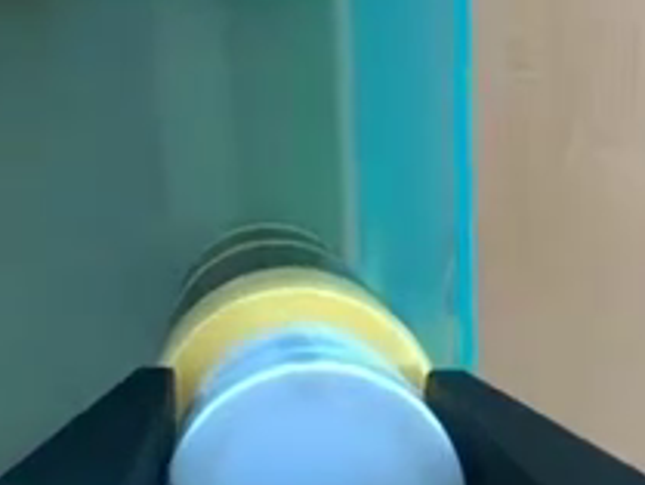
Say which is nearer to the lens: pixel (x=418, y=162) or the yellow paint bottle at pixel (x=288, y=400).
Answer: the yellow paint bottle at pixel (x=288, y=400)
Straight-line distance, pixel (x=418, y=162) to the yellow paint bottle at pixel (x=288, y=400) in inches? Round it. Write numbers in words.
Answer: four inches
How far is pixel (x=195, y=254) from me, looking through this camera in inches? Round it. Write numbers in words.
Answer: seven inches
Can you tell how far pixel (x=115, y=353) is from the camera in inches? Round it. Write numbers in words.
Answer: seven inches
